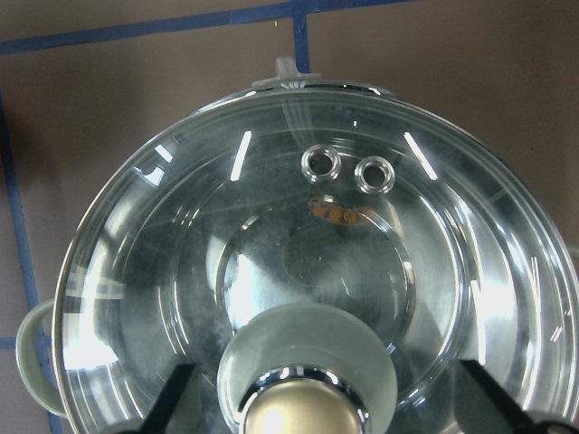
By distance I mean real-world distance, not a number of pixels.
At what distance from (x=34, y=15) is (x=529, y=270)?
0.375m

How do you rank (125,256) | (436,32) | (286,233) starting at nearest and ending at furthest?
(125,256), (286,233), (436,32)

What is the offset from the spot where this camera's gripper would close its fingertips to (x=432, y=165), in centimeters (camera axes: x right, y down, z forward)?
(5.3, -8.3, 3.5)

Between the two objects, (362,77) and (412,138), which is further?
(362,77)

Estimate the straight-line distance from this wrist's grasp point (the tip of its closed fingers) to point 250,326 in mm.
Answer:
33

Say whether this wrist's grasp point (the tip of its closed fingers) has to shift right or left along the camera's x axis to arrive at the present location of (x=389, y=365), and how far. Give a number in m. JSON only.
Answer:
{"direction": "right", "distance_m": 0.025}

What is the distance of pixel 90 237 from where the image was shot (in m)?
0.195

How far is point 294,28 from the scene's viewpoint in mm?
304

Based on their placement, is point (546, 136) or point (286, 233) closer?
point (286, 233)

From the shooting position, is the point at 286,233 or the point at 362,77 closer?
the point at 286,233

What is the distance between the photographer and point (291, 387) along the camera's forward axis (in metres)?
0.133

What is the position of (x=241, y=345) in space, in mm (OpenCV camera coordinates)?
(-20, 49, 156)

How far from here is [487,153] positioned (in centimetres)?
17.7

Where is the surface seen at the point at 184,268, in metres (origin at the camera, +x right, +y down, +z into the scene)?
(-0.067, 0.033, 0.254)

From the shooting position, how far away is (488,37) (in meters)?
0.294

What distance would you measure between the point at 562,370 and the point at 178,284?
0.204 meters

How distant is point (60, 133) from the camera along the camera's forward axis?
0.328 metres

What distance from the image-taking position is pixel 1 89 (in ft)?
1.072

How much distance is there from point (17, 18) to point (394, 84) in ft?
0.957

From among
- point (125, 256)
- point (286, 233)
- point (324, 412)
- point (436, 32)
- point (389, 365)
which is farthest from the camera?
point (436, 32)

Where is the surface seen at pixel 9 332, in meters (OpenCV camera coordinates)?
(-0.244, 0.101, 0.355)

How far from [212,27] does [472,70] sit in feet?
0.628

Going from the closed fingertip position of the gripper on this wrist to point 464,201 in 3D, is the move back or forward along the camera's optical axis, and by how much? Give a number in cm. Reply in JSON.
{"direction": "forward", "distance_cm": 3.9}

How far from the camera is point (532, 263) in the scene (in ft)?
0.609

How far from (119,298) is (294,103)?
0.135 metres

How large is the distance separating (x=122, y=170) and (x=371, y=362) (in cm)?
13.3

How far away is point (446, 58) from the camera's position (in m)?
0.298
